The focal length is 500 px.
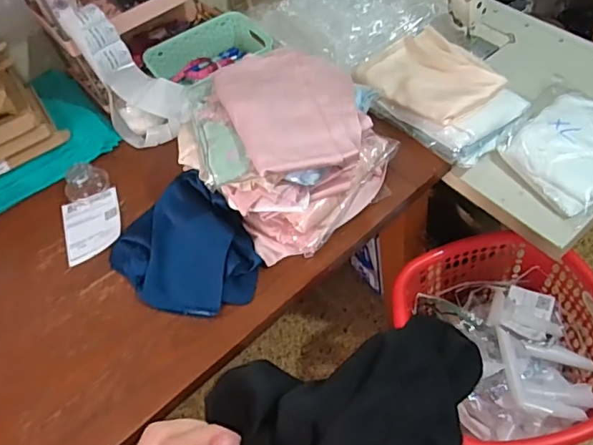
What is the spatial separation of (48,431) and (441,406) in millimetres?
647

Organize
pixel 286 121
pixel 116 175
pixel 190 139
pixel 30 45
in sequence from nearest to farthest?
pixel 286 121 < pixel 190 139 < pixel 116 175 < pixel 30 45

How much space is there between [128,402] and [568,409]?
2.635ft

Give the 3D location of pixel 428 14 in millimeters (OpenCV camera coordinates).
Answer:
(318, -503, 1145)

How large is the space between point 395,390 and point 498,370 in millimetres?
793

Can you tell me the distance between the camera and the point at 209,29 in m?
1.21

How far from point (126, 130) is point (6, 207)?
0.27 meters

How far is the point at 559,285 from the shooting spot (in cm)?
111.8

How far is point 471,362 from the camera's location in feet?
1.28

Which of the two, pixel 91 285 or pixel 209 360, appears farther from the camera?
pixel 91 285

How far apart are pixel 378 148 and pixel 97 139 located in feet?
1.98

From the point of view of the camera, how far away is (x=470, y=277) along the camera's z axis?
1.21 metres

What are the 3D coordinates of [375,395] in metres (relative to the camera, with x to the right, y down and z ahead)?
(0.054, 0.115, 0.344)

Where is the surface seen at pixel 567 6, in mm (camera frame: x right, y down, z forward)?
(1263, -1004, 2131)

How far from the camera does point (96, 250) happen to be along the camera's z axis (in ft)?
3.17

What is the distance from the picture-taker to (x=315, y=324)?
1.66m

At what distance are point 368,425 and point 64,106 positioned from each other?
3.546 ft

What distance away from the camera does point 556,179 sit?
0.89 metres

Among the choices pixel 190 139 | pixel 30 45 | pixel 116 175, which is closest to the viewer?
pixel 190 139

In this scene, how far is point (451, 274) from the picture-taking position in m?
1.19

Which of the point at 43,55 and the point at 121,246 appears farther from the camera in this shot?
the point at 43,55

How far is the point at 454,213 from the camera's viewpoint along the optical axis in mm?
1374

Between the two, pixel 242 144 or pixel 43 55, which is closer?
pixel 242 144
